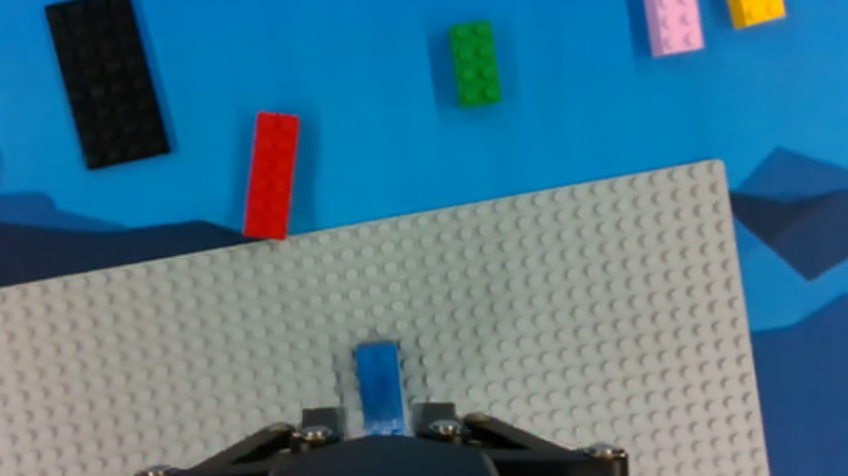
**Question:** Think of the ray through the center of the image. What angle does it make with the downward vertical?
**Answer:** 8°

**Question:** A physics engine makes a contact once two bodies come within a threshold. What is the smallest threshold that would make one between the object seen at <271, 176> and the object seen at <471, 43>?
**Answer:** 0.062 m

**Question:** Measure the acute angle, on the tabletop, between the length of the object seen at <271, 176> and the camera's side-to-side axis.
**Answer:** 83°

